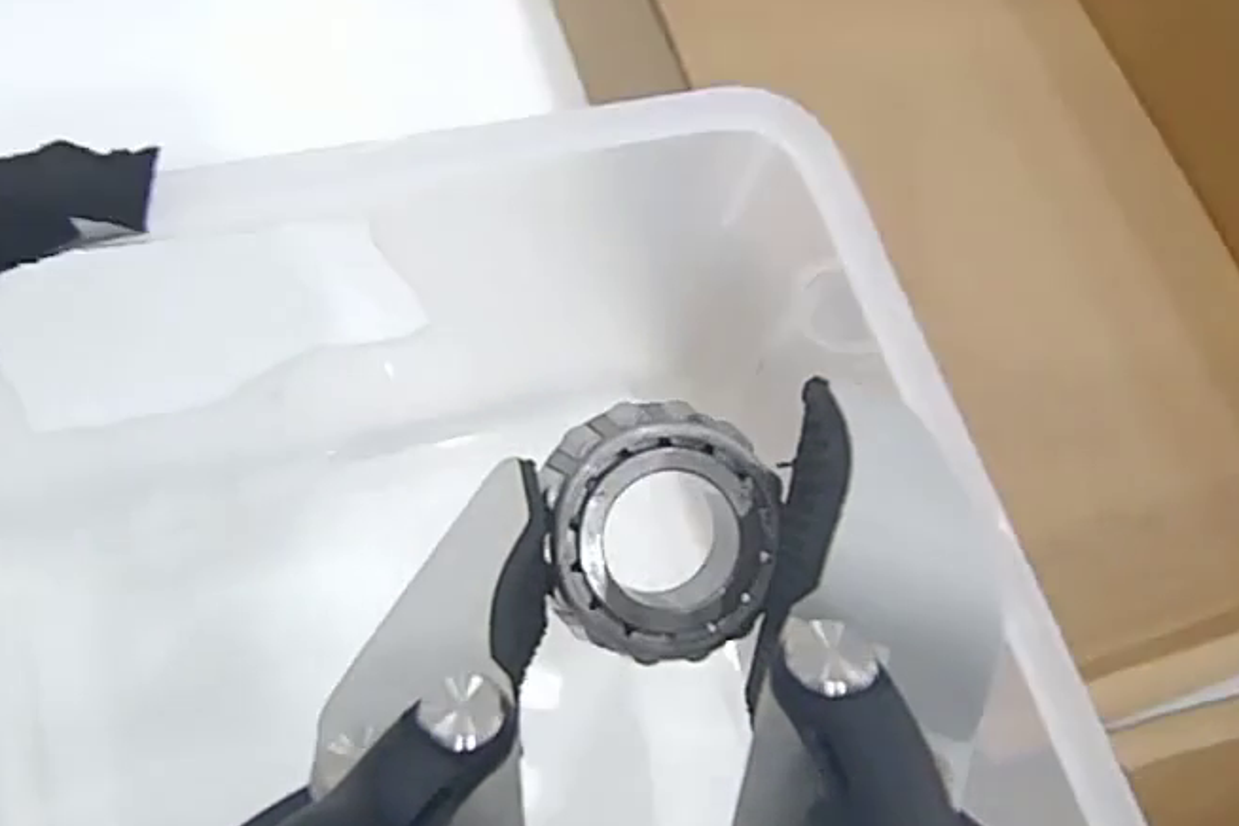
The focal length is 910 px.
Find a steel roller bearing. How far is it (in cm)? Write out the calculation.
Position in the image: (645, 438)
Edges: (661, 402), (661, 660)
Span in pixels = 660 - 402 = 258 px
True span ≈ 3.4 cm
Distance = focal length · true span / span in pixels = 910 · 3.4 / 258 = 12.0 cm
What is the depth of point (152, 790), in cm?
19.3
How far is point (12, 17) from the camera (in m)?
0.259
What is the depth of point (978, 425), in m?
0.253
